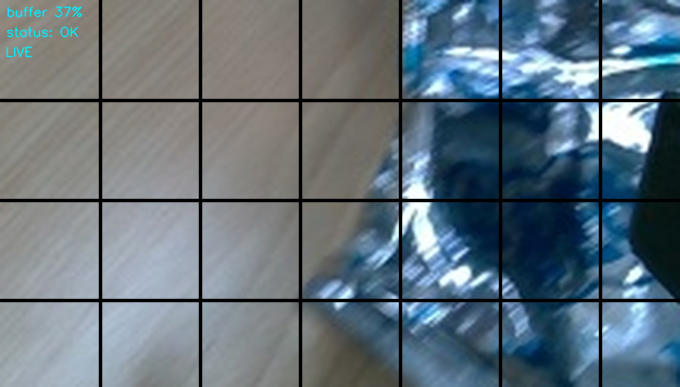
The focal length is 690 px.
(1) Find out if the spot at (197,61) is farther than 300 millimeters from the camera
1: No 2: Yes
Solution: 1: No
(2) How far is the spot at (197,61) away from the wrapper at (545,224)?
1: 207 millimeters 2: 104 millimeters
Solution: 2: 104 millimeters
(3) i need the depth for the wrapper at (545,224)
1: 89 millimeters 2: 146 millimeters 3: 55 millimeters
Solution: 2: 146 millimeters
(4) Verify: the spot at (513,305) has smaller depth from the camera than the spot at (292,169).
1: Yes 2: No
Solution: 1: Yes
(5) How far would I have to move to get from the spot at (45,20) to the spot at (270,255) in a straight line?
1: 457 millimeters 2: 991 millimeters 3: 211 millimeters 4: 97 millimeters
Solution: 4: 97 millimeters
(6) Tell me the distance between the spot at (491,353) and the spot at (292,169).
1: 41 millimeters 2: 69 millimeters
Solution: 2: 69 millimeters
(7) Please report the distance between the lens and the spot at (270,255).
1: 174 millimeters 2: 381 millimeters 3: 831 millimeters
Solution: 1: 174 millimeters
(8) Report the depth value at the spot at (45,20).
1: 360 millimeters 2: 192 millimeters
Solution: 2: 192 millimeters
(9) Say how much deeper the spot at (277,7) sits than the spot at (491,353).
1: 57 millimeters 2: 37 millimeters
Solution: 1: 57 millimeters
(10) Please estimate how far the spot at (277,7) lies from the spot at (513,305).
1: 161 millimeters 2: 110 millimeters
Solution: 2: 110 millimeters
